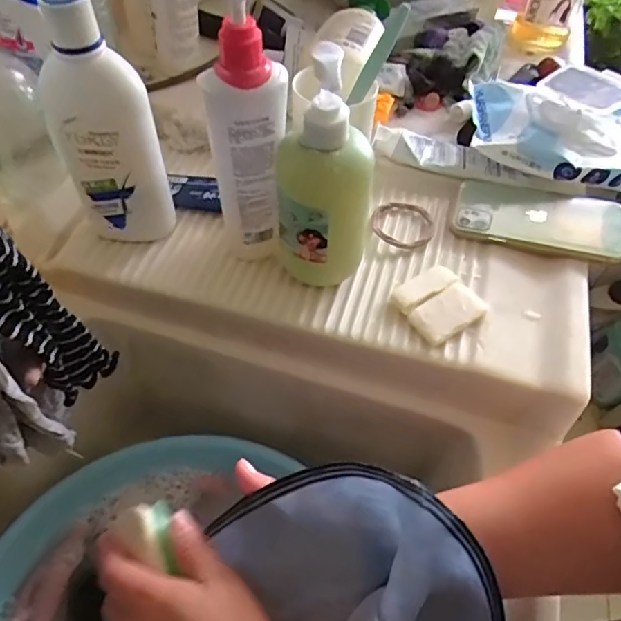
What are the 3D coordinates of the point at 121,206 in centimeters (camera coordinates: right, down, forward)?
(-15.6, -8.6, 44.5)

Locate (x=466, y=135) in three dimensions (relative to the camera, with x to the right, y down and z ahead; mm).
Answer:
(158, -177, 545)

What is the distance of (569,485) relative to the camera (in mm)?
305

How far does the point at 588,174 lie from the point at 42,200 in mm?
502

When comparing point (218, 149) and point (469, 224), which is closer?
point (218, 149)

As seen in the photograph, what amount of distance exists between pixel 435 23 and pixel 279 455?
21.22 inches

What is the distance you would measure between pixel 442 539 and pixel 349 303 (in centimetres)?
20.5

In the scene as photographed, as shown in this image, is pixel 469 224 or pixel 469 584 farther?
pixel 469 224

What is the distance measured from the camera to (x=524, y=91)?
55.3 cm

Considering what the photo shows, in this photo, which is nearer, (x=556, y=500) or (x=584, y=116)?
(x=556, y=500)

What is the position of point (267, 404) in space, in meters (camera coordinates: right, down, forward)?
(-0.040, 0.088, 0.503)

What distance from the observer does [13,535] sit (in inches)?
18.04

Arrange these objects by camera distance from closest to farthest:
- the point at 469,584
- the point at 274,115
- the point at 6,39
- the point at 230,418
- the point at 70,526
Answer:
1. the point at 469,584
2. the point at 274,115
3. the point at 6,39
4. the point at 70,526
5. the point at 230,418

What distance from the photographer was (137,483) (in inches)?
19.75

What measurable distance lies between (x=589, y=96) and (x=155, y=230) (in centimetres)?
44.5

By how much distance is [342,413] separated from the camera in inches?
18.73

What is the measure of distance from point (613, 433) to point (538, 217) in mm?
228

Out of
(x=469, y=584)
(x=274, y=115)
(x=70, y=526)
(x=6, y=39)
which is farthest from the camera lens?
(x=70, y=526)

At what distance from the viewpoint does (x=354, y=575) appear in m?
0.305

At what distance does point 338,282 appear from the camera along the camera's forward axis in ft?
1.464

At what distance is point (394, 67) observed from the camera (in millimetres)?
617

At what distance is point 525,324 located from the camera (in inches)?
17.23

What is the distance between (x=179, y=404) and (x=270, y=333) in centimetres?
16.1
